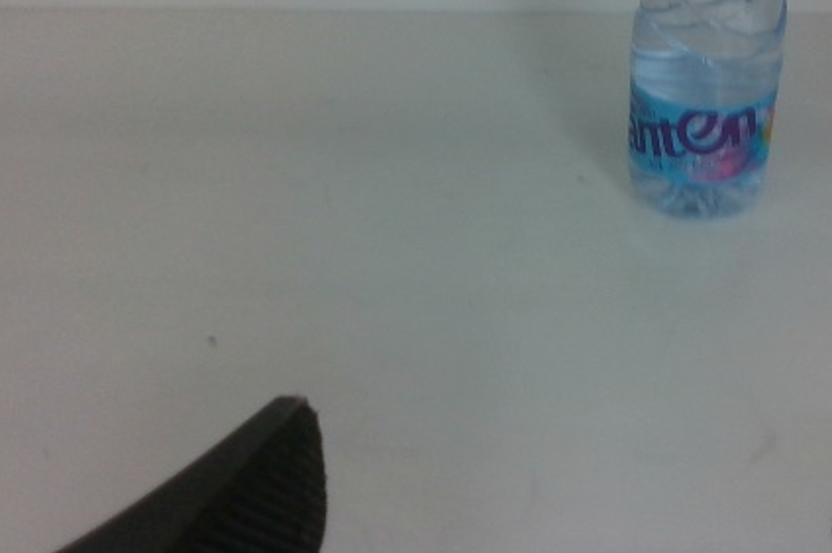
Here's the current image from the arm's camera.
Gripper needs to face the bottle near (709,20). What's the shift across and up/down? Answer: Right: 2.4 inches, up: 0.9 inches
For this image, determine the depth of the bottle near (709,20). Answer: 14.0 inches
